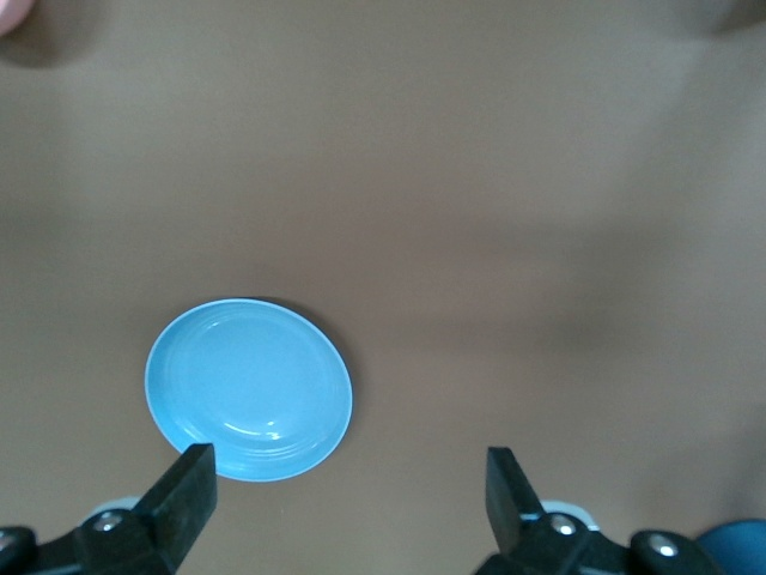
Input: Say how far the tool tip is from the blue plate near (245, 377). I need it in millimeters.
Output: 324 millimeters
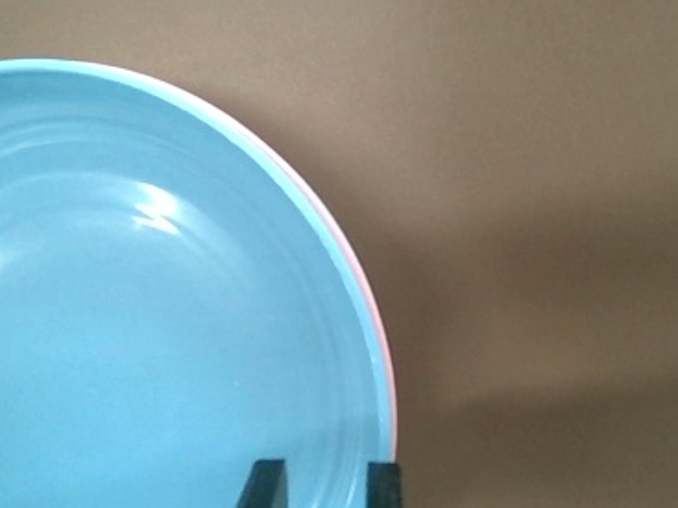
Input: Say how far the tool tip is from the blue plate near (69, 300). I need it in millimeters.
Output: 123 millimeters
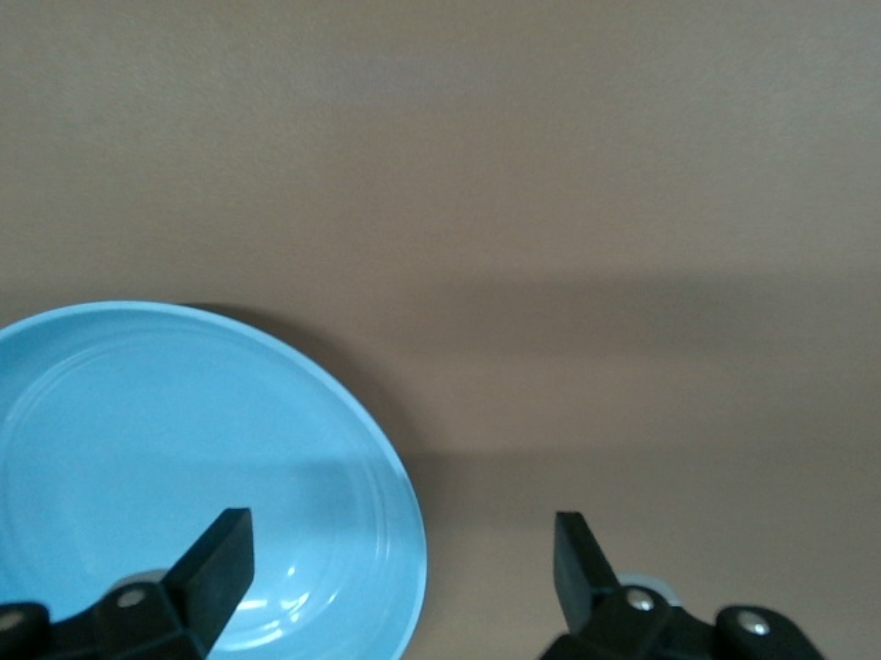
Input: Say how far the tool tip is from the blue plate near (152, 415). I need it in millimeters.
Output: 119 millimeters
